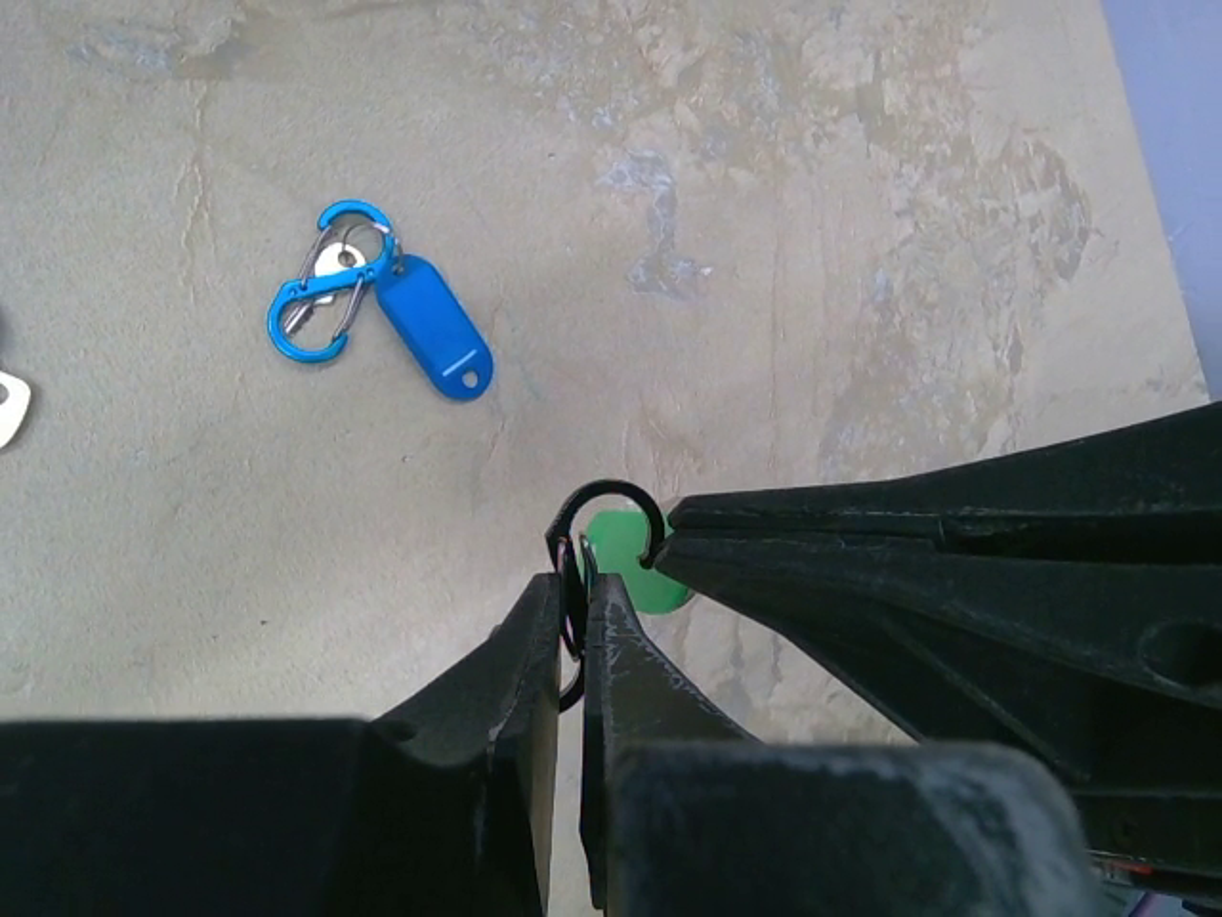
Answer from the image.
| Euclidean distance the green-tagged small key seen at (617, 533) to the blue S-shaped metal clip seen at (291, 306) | 129 millimeters |
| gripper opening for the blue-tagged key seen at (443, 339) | 21 millimeters |
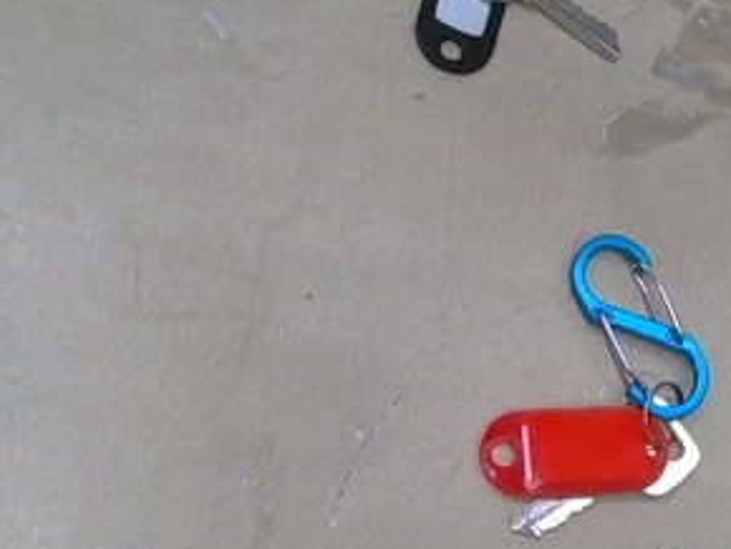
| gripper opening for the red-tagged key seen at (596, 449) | 21 millimeters |
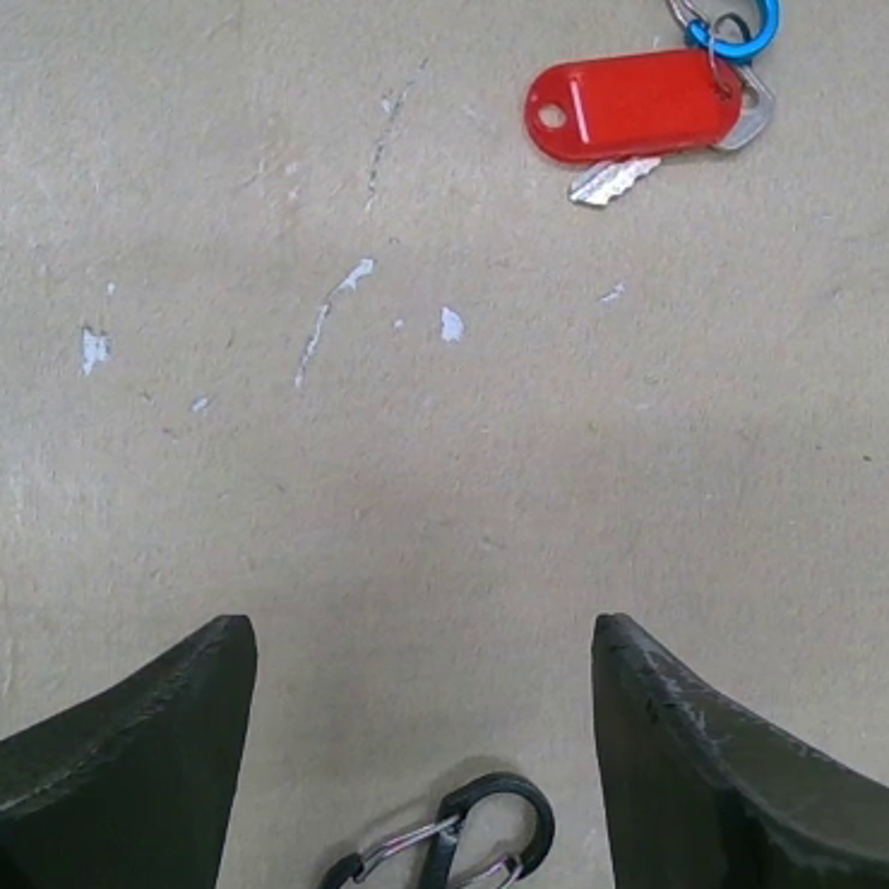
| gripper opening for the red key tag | 22 millimeters |
